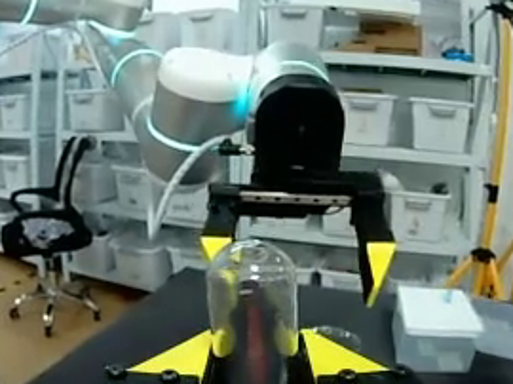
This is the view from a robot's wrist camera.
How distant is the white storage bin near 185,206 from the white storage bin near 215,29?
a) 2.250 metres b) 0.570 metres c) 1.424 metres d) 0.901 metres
d
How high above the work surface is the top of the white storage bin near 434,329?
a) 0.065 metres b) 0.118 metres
a
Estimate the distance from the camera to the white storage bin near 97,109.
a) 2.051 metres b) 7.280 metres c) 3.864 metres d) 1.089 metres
a
